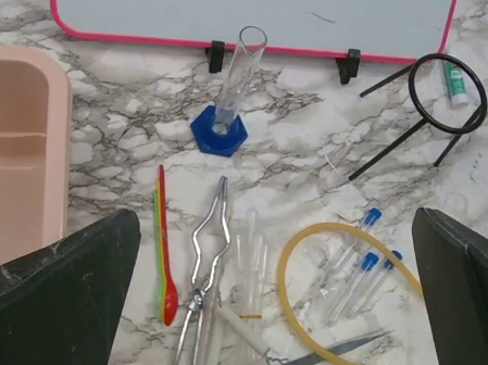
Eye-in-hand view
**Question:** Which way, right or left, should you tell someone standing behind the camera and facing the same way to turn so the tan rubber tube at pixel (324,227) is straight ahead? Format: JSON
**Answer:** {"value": "right"}

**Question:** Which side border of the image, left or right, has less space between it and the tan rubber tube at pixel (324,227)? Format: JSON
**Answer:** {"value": "right"}

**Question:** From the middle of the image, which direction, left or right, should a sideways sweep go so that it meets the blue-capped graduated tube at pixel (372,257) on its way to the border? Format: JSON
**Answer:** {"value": "right"}

